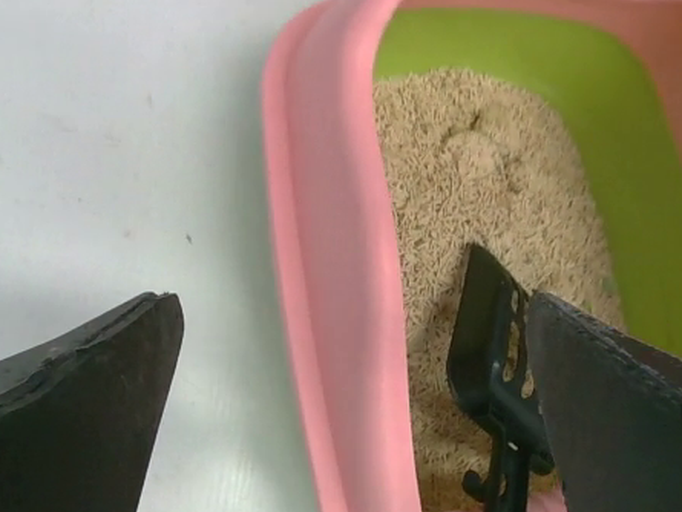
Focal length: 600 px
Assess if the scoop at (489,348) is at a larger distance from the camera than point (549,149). no
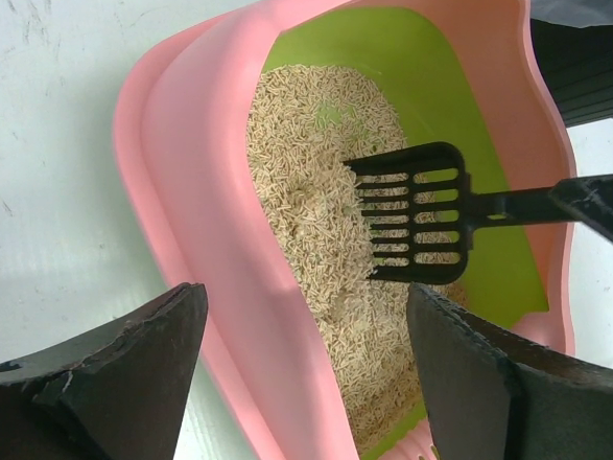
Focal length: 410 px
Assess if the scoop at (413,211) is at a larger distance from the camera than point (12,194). yes
